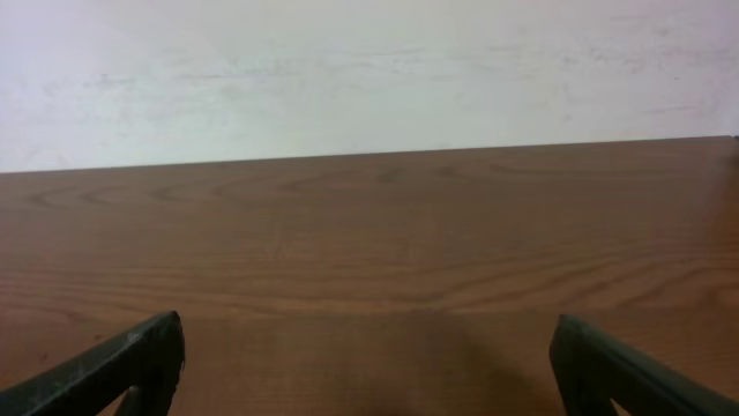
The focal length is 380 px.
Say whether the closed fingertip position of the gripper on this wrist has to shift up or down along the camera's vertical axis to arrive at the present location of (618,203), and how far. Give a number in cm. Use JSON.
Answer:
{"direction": "up", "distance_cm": 3.8}

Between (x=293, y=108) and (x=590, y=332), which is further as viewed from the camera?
(x=293, y=108)

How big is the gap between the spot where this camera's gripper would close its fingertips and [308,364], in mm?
213

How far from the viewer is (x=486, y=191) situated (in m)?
0.491

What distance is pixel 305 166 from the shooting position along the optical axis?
1.944 ft

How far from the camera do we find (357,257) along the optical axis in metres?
0.393

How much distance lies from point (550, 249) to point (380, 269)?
0.577ft

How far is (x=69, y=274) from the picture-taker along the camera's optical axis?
399mm

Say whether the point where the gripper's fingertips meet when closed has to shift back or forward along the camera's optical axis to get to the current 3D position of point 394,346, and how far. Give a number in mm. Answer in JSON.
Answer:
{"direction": "forward", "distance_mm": 199}

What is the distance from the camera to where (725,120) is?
573mm

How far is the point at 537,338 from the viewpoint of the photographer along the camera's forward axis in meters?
0.291

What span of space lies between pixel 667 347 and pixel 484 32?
1.395ft

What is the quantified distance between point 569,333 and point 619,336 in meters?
0.256

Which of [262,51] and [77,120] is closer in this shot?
[262,51]

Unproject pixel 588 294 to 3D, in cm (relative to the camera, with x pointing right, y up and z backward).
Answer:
(19.5, -7.7, -32.6)

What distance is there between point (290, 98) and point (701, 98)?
61.8 centimetres

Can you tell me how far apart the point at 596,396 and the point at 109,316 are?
39.3 centimetres

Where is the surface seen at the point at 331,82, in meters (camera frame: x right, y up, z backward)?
(-0.050, 0.182, -0.550)

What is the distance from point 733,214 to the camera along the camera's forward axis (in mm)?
412

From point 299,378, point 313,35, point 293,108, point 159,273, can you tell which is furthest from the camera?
point 293,108

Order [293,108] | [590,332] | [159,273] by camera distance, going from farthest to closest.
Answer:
1. [293,108]
2. [159,273]
3. [590,332]

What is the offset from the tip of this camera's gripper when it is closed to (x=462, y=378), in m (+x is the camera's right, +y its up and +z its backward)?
(0.069, -0.088, -0.172)

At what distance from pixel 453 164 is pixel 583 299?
0.289 m

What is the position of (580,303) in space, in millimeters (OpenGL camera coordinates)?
(183, -83, -318)

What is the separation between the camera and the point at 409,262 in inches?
14.95

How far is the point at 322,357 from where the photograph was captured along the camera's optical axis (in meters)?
0.290

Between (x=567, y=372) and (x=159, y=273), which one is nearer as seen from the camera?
(x=567, y=372)
